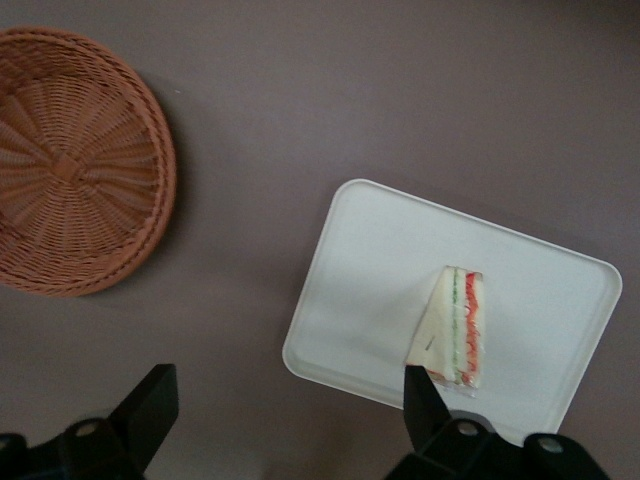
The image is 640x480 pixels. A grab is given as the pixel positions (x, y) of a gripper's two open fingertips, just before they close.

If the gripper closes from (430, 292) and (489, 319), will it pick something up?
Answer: Yes

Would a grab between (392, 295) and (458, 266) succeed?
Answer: No

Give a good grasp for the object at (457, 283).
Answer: [[423, 365], [489, 338]]

